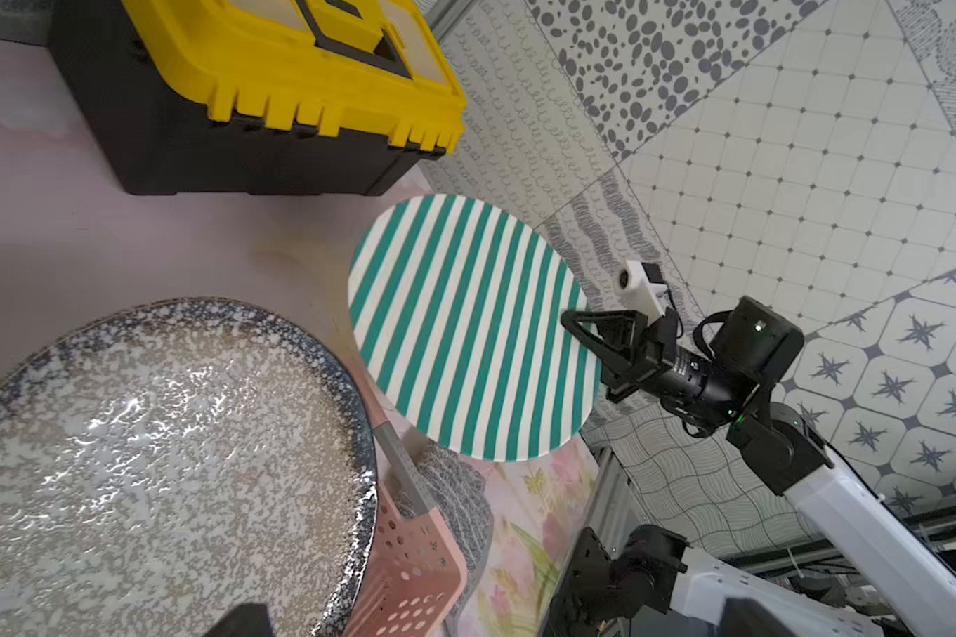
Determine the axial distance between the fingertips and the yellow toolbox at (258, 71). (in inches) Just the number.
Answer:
13.0
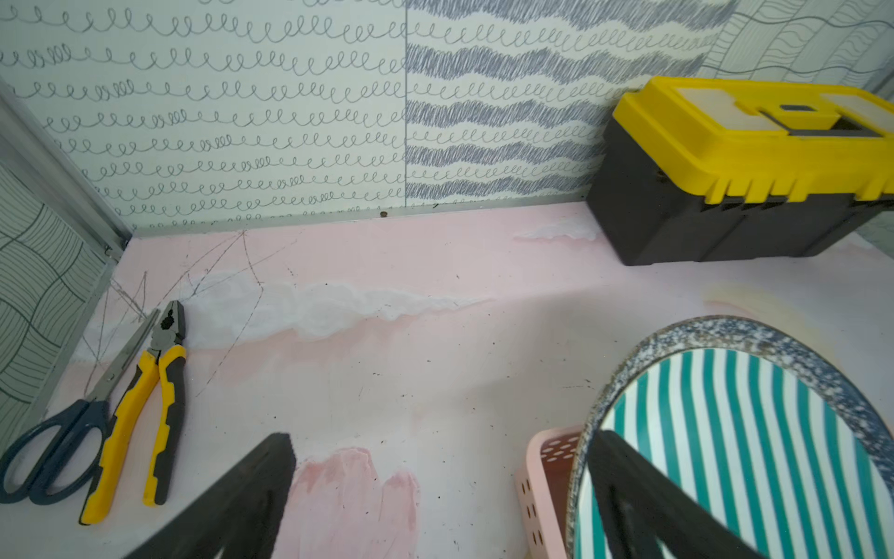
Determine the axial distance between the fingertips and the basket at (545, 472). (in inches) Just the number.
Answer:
2.8
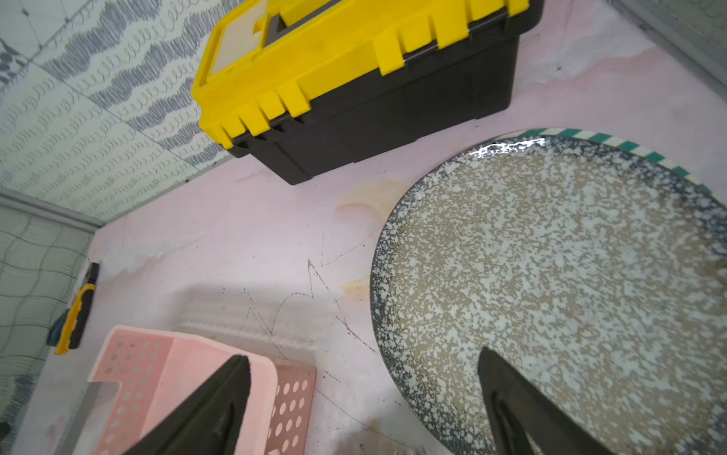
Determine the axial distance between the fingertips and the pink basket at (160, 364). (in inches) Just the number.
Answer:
7.2
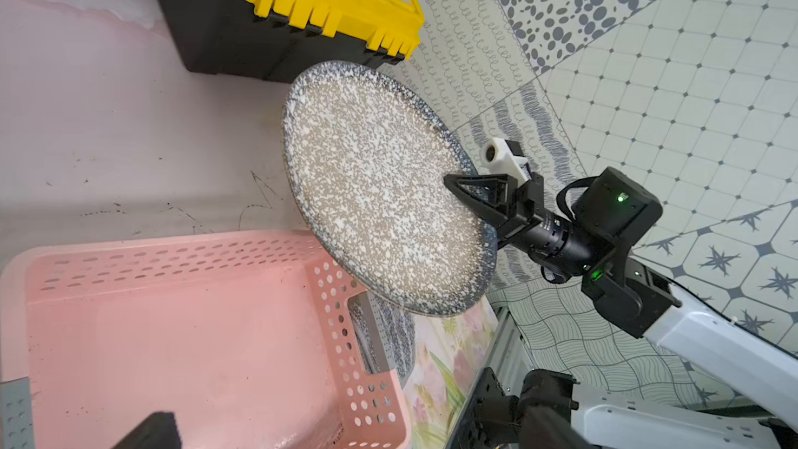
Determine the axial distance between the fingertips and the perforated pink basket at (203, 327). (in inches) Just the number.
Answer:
7.8
